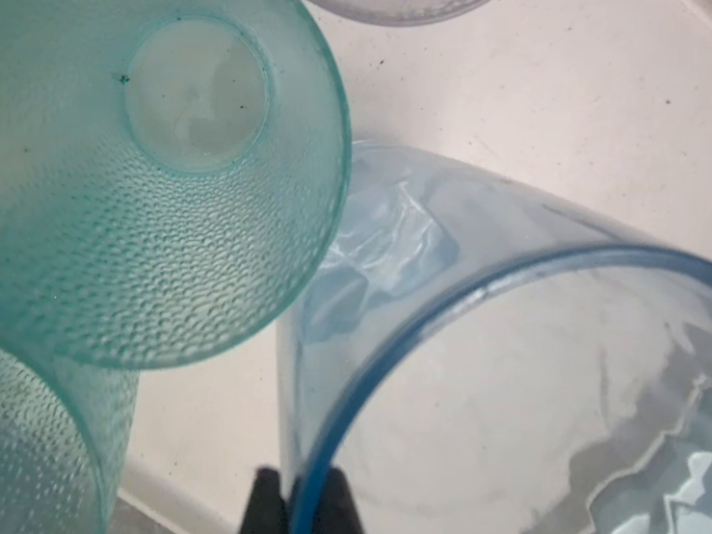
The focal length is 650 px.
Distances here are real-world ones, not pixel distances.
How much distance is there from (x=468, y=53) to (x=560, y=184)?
0.06 m

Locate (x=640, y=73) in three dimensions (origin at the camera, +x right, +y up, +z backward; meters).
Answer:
(0.105, 0.068, -0.242)

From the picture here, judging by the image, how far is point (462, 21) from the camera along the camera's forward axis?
0.23 metres

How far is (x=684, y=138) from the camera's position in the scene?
0.830 feet

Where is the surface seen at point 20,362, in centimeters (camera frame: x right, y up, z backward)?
(-6.4, -1.6, -12.4)

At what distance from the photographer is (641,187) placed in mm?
257

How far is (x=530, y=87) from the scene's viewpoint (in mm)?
238

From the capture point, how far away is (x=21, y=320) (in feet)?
0.40

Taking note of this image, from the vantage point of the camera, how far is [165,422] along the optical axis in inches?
10.18

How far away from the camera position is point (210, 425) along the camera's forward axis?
0.859 ft

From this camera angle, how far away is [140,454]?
260 millimetres
